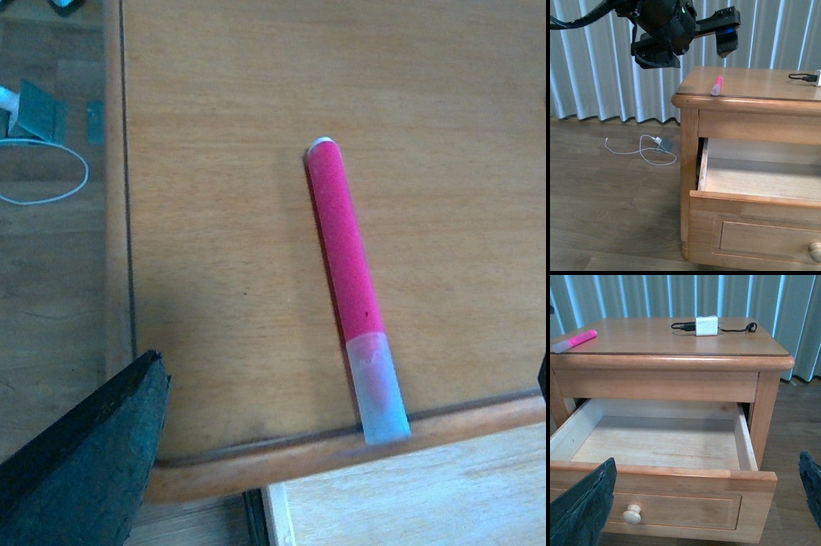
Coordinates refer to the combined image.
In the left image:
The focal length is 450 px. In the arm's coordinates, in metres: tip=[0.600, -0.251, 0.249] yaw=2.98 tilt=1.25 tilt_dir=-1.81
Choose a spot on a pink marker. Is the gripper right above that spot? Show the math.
Pink marker: pixel (343, 262)
Where the gripper would land: (290, 459)
Error right in the picture ≈ 0.013 m
Error up in the picture ≈ 0.067 m
Picture right, in the arm's axes = (cos(yaw), sin(yaw)) = (cos(2.98), sin(2.98)) = (-0.987, 0.161)
Picture up, in the arm's axes = (-sin(yaw), cos(yaw)) = (-0.161, -0.987)
Move = error right · picture right + error up · picture up = 0.013 · (-0.987, 0.161) + 0.067 · (-0.161, -0.987) = (-0.024, -0.064) m
Goal = tip + move = (0.600, -0.251) + (-0.024, -0.064) = (0.576, -0.315) m
Distance to move = √((-0.024)² + (-0.064)²) = 0.068 m
Lined up (within 0.02 m)? 0.068 ≥ 0.02, so no
